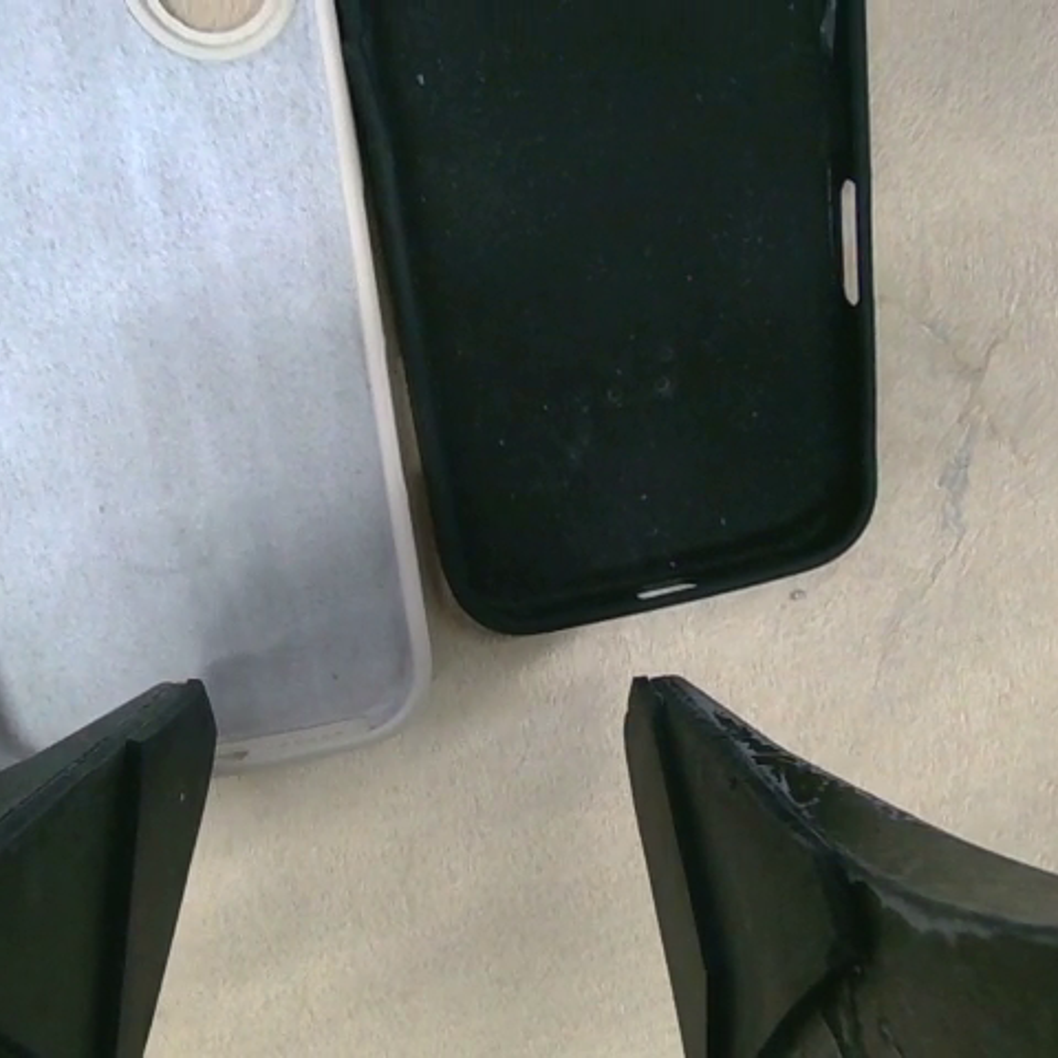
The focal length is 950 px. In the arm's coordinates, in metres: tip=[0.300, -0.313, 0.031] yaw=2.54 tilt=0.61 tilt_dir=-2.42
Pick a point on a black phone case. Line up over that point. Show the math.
Black phone case: pixel (618, 142)
Where the gripper would land: (410, 657)
Error right in the image ≈ 0.031 m
Error up in the image ≈ 0.084 m
Image right, in the arm's axes = (cos(yaw), sin(yaw)) = (cos(2.54), sin(2.54)) = (-0.824, 0.566)
Image up, in the arm's axes = (-sin(yaw), cos(yaw)) = (-0.566, -0.824)
Move = error right * image right + error up * image up = 0.031 * (-0.824, 0.566) + 0.084 * (-0.566, -0.824) = (-0.073, -0.052) m
New position = tip + move = (0.300, -0.313) + (-0.073, -0.052) = (0.227, -0.365) m
Distance to move = sqrt((-0.073)^2 + (-0.052)^2) = 0.090 m
Already lined up (within 0.02 m)? 0.090 >= 0.02, so no
